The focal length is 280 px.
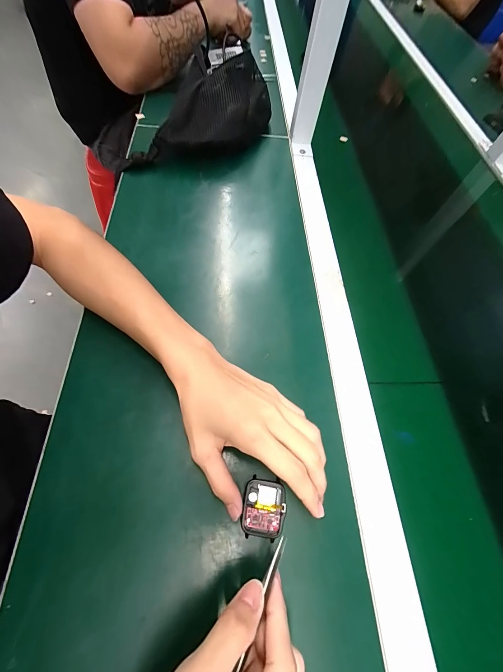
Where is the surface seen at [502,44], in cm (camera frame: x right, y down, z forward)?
(70.5, -81.8, 77.3)

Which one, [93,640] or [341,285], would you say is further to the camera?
[341,285]

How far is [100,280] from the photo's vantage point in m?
0.30

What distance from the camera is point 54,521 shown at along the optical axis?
250mm

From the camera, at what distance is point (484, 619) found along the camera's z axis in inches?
11.36

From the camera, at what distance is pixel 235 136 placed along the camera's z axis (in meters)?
0.50

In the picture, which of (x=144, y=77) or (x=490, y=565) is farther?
(x=144, y=77)

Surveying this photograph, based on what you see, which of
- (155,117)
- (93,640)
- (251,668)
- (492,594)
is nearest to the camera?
(251,668)

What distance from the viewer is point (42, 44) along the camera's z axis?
651 mm

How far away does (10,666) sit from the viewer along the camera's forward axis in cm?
20.1

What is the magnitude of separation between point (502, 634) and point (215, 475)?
338mm

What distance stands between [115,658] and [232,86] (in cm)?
73.9

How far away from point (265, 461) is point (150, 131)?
658 mm

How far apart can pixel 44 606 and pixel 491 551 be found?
44.2 centimetres

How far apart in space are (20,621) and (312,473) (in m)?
0.25

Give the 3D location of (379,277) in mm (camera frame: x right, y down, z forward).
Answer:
(318, -146, 688)

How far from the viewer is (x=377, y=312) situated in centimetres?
72.9

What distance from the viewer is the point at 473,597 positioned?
0.986ft

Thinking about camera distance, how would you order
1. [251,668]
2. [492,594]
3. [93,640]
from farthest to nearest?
[492,594], [93,640], [251,668]

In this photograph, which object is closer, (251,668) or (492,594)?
(251,668)

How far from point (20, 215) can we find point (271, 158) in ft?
1.35

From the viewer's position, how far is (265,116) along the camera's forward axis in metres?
0.52

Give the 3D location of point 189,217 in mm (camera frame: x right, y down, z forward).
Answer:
(-97, -186, 433)
